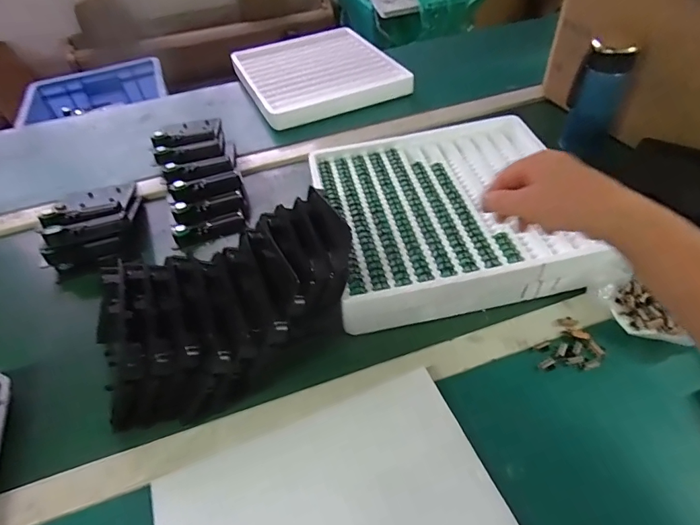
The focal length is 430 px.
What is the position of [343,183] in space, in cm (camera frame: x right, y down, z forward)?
(-0.9, -10.8, 58.3)

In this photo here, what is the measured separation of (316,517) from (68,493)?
22.1 centimetres

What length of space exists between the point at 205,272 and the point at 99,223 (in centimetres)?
22.2

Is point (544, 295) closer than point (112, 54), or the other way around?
point (544, 295)

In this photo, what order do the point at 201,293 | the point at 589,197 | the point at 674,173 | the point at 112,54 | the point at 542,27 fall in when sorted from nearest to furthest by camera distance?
the point at 589,197 < the point at 201,293 < the point at 674,173 < the point at 542,27 < the point at 112,54

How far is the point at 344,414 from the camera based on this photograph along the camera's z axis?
16.99 inches

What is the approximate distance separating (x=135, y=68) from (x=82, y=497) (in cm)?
128.6

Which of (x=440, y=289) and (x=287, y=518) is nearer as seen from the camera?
(x=287, y=518)

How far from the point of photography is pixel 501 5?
180.7cm

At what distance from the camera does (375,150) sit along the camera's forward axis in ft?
2.060

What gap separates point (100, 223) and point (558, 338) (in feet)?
1.866

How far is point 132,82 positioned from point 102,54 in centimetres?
63.3

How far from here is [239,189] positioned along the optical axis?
630 mm

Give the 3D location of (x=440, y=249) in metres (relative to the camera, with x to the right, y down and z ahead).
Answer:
(0.104, -0.015, 0.488)

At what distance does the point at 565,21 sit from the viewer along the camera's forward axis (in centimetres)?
68.6

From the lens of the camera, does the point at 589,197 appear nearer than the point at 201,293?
Yes

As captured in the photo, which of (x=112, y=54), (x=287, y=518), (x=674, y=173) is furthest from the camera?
(x=112, y=54)

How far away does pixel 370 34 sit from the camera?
1752 millimetres

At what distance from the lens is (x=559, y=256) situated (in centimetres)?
47.2

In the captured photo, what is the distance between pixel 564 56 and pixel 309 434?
28.16 inches

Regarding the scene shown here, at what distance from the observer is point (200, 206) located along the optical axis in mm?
614

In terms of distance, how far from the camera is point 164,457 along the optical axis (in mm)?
393

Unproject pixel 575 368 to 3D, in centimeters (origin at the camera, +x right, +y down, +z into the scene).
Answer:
(22.6, 10.6, 42.7)
